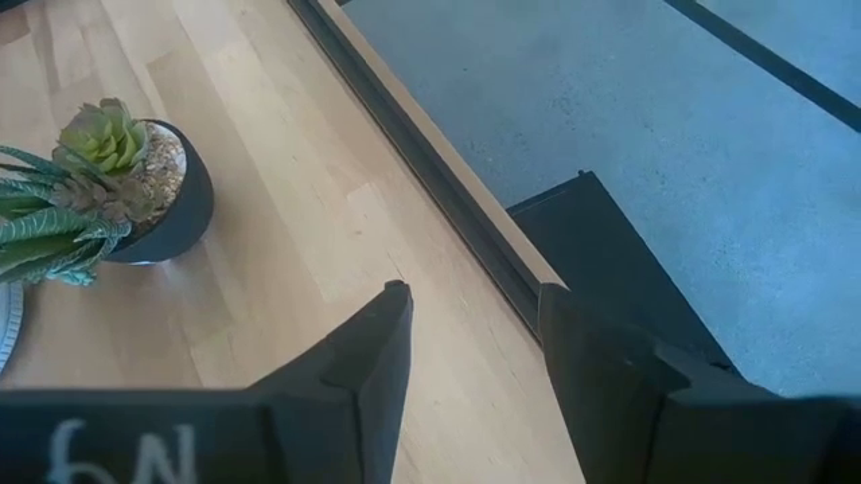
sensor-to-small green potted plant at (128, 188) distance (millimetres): 263
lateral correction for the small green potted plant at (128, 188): left
